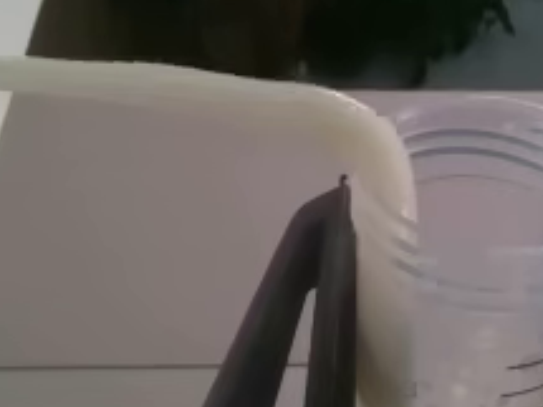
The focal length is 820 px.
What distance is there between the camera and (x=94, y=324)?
1.19 m

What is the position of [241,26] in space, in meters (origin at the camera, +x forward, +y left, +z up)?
(3.420, 0.107, 0.710)

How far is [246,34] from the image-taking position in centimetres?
344.6

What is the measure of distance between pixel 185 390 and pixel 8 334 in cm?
26.4

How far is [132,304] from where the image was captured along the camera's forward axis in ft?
3.91

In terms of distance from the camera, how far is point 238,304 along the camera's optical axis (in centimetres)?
117.1

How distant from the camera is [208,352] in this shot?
1.16m

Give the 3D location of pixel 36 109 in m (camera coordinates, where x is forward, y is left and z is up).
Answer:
(1.295, 0.343, 0.137)

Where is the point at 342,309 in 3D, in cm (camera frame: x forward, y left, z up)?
(10.6, -0.9, -1.4)

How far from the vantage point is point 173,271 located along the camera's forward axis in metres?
1.20

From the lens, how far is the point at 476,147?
0.403 ft

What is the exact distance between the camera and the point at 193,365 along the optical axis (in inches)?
45.40

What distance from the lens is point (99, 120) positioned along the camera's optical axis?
1.28 m
